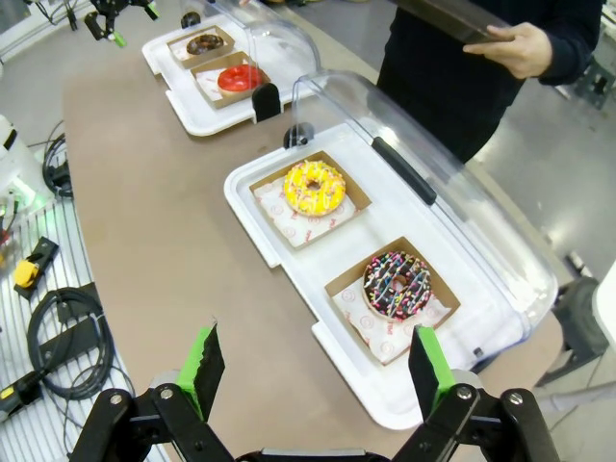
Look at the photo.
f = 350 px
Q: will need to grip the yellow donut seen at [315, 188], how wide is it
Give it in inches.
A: 3.6 inches
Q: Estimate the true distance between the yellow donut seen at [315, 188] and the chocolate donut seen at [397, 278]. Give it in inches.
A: roughly 7.3 inches
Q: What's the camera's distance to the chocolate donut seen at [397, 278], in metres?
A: Maybe 0.448 metres.
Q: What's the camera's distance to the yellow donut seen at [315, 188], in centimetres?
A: I'd say 52.7 centimetres.
